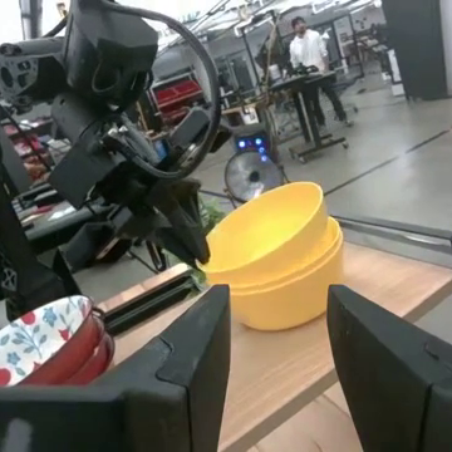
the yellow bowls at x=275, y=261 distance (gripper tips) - 192 mm
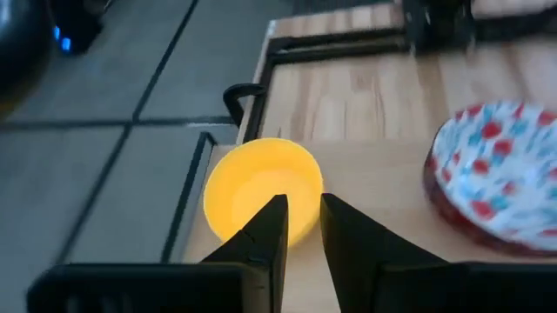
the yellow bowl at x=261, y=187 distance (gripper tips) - 209 mm
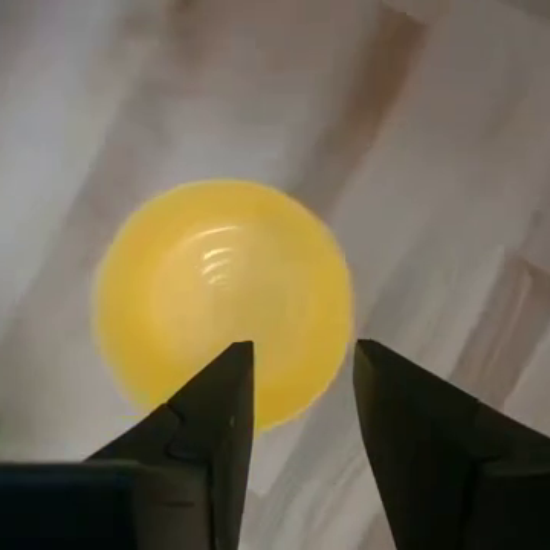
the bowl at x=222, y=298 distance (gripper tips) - 153 mm
